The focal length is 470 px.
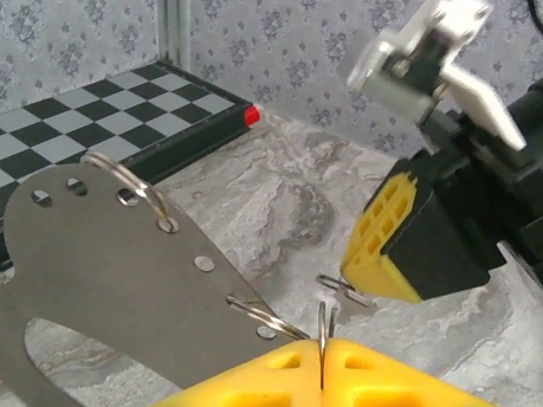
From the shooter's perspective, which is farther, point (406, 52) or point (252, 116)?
point (252, 116)

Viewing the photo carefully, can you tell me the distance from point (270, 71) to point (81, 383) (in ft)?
1.889

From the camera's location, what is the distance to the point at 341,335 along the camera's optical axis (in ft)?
1.373

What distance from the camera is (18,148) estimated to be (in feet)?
1.676

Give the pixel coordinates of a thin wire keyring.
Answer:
(324, 323)

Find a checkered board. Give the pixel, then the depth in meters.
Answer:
(71, 146), 0.525 meters

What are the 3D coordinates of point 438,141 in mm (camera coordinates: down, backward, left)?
(-31, -223, -83)

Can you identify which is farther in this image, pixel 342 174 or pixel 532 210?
pixel 342 174

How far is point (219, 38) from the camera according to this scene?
0.809 meters

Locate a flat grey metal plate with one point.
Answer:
[107, 264]

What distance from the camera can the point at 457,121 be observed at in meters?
0.223

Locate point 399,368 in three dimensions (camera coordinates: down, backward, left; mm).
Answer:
(27, -76, -21)

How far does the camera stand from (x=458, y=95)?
0.188 meters

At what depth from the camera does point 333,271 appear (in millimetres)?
476

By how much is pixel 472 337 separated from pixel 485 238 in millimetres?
265

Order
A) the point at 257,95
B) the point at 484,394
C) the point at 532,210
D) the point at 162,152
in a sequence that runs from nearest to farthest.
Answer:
the point at 532,210
the point at 484,394
the point at 162,152
the point at 257,95

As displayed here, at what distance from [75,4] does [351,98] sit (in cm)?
42.4

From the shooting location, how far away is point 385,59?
179mm

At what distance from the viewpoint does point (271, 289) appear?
452 mm

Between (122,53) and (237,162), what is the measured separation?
33.0 cm
